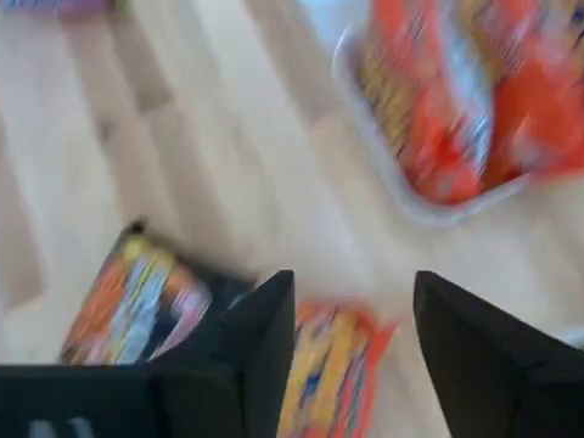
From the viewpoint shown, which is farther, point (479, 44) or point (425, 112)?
point (479, 44)

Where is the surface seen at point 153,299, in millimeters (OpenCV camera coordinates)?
(-99, 59, 290)

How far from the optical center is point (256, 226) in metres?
0.328

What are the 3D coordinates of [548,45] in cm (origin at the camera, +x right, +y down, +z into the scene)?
(13.6, -9.2, 19.8)

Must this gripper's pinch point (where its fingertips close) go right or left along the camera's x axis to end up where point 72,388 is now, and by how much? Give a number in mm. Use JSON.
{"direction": "left", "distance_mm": 37}

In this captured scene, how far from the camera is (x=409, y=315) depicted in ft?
0.945

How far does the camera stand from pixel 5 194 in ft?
1.267

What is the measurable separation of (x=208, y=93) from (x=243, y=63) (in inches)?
1.64

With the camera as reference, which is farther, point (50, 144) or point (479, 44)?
point (50, 144)

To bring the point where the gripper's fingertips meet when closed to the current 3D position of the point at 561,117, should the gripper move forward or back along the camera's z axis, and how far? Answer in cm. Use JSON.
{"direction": "forward", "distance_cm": 7.8}

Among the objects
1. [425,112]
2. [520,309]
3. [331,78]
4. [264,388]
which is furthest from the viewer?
[331,78]

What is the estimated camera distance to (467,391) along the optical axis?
0.073 metres

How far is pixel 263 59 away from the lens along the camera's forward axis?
1.172 ft

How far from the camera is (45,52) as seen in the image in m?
0.409

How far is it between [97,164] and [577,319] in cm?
41.3

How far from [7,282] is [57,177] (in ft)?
0.342

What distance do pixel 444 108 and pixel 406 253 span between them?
0.441ft

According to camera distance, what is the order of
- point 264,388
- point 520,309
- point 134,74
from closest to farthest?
1. point 264,388
2. point 520,309
3. point 134,74

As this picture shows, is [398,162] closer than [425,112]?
No

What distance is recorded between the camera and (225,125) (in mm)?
353

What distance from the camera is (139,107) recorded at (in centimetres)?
37.5

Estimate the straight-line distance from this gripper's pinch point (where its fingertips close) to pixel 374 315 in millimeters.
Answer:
198

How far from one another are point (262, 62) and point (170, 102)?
0.301 ft

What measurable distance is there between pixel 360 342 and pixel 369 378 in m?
0.023

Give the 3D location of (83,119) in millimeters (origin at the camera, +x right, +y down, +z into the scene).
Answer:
(-197, -94, 385)

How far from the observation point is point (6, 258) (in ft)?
1.221

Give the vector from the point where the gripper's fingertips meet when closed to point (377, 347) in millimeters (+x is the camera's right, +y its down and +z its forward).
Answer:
(38, 65, 144)
